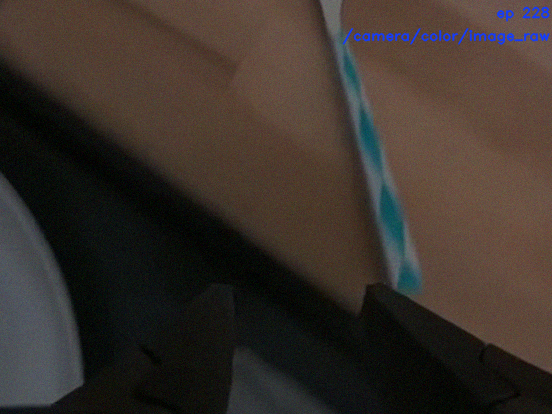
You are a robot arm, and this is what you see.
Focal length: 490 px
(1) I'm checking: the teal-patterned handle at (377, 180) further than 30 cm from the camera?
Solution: no
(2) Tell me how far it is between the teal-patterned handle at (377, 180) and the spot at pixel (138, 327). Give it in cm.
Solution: The distance is about 12.6 cm.
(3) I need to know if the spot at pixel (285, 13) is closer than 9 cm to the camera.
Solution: no
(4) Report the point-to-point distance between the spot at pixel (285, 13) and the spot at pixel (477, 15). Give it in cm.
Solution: approx 8.6 cm
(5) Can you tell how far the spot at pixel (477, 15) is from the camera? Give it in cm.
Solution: About 22.4 cm from the camera.
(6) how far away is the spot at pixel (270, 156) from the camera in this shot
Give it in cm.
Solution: Its depth is about 22.4 cm.
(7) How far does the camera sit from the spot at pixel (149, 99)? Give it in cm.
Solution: 22.5 cm.
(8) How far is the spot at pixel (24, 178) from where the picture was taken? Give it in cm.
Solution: Around 22.4 cm.
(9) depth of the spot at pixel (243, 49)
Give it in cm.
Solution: The camera is 22.5 cm from the spot at pixel (243, 49).
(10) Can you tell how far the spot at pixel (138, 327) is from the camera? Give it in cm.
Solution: It's 22.2 cm away.
